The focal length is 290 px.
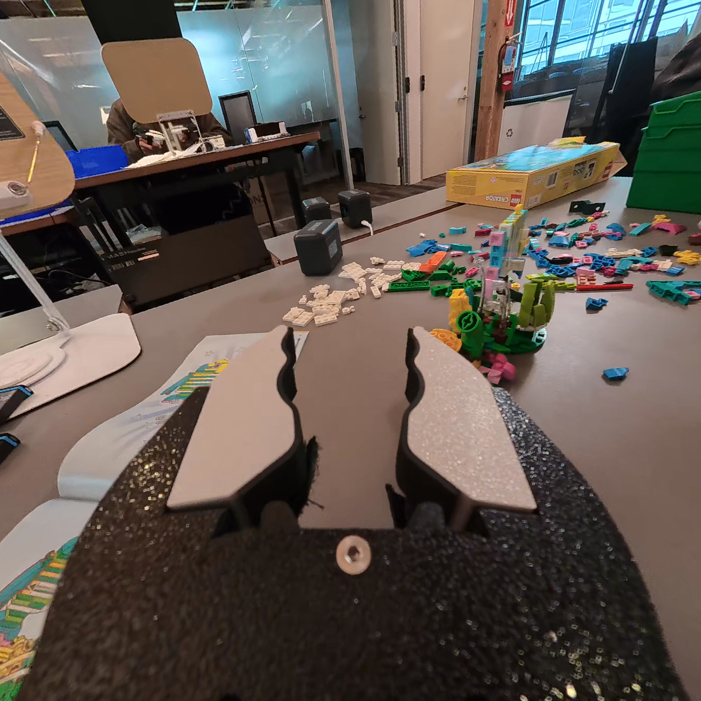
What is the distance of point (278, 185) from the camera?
364.7 cm

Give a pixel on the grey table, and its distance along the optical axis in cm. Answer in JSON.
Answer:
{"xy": [569, 417], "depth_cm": 19.1}

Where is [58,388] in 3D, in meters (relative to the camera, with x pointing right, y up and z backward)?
(-0.292, -0.038, -0.294)

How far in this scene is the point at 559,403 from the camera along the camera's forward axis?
0.200m

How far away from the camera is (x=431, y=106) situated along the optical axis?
4.022 metres

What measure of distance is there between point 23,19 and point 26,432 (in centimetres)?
390.8

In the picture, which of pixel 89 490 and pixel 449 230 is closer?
pixel 89 490

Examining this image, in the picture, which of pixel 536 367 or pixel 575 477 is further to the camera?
pixel 536 367

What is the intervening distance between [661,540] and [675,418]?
3.35 inches

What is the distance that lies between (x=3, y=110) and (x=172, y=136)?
1.610 m

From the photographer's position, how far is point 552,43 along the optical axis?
13.133 feet

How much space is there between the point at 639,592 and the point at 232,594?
66mm

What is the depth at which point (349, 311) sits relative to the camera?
33.4cm

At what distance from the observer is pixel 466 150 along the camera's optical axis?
4.572 meters

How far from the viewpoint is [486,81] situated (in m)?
2.881

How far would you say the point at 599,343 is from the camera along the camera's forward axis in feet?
0.784

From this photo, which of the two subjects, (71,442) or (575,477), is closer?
(575,477)

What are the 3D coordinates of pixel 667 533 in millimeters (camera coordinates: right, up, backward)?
(147, -85, -136)
